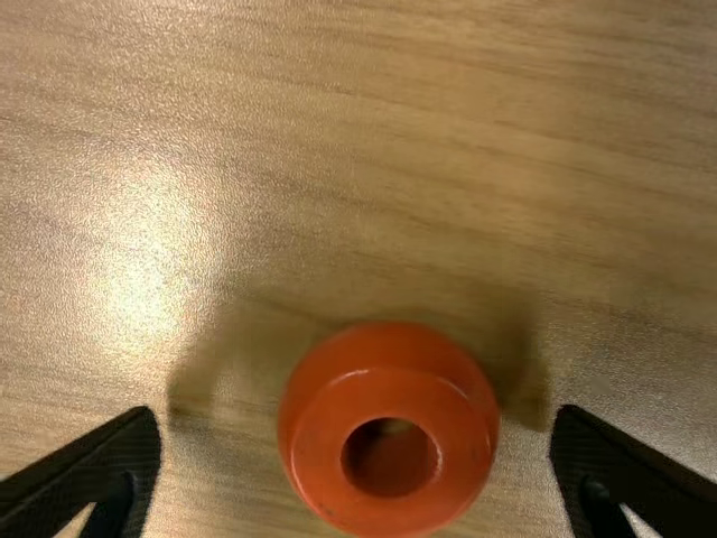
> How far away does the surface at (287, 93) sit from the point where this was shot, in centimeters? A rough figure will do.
That's 8 centimeters.
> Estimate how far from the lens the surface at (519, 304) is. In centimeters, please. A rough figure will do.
About 9 centimeters from the camera.
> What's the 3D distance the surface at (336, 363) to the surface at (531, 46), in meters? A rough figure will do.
Close to 0.07 meters.
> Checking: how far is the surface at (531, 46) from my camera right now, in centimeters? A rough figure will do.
The surface at (531, 46) sits about 8 centimeters away.
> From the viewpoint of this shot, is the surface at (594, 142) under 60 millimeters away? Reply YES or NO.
NO.
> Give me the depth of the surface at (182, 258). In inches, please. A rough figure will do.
Estimated at 4 inches.
